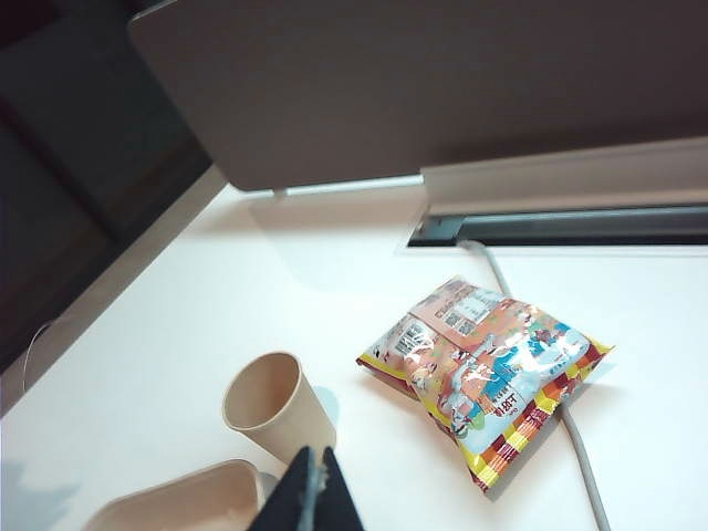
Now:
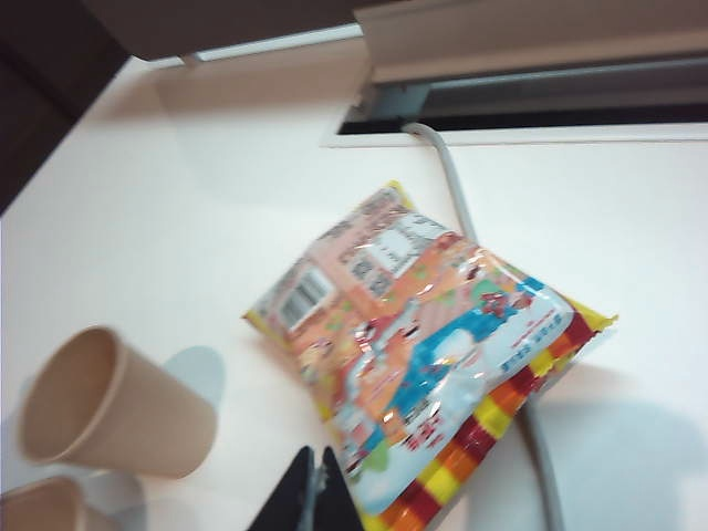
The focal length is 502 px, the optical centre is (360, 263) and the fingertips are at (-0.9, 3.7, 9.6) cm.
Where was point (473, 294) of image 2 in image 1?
[529, 330]
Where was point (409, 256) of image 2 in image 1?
[484, 311]
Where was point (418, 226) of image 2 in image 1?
[488, 295]
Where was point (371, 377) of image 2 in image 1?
[468, 377]
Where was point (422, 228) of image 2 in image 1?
[490, 296]
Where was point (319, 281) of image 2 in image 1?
[422, 328]
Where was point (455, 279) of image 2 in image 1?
[516, 322]
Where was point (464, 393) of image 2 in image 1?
[528, 385]
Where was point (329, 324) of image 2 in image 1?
[432, 353]
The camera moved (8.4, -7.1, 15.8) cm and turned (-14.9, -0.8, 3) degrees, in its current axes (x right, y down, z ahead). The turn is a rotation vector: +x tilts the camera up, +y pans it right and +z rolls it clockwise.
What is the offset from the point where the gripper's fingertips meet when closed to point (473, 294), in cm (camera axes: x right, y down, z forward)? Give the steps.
Same point in image 1: (529, 330)
Lens distortion: small
Without the rotation = (529, 330) rotated by (14.9, 0.8, -3) degrees = (537, 190)
Shift in y = 190 − 294 = -104 px
Pixels from centre = 190 − 263 = -73 px
Depth = (focal length × move down − pixels from centre × move ahead) / shift = (502 × (-7.1) − (-73) × 15.8) / (-104) = (-3564.2 − (-1153.4)) / (-104) = -2410.8 / (-104) = 23.2 cm
Right of the camera = (x − centre x) × depth / focal length = (473 − 360) × 23.2 / 502 = 5.2 cm
Down from the camera = (y − centre y) × depth / focal length = (294 − 263) × 23.2 / 502 = 1.4 cm
From the fingertips = (right, down, depth) − fingertips = (5.2, 1.4, 23.2) − (-0.9, 3.7, 9.6) = (6.1, -2.3, 13.6) cm
Between the fingers? no
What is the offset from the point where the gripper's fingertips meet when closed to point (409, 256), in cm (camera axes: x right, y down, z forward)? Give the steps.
Same point in image 1: (484, 311)
Lens distortion: small
Without the rotation = (484, 311) rotated by (14.9, 0.8, -3) degrees = (492, 173)
Shift in x = 492 − 409 = 83 px
Pixels from centre = 492 − 360 = 132 px
Depth = (focal length × move right − pixels from centre × move ahead) / shift = (502 × 8.4 − 132 × 15.8) / 83 = (4216.8 − 2085.6) / 83 = 2131.2 / 83 = 25.7 cm
Right of the camera = (x − centre x) × depth / focal length = (409 − 360) × 25.7 / 502 = 2.5 cm
Down from the camera = (y − centre y) × depth / focal length = (256 − 263) × 25.7 / 502 = -0.4 cm
From the fingertips = (right, down, depth) − fingertips = (2.5, -0.4, 25.7) − (-0.9, 3.7, 9.6) = (3.4, -4.1, 16.1) cm
Between the fingers? no
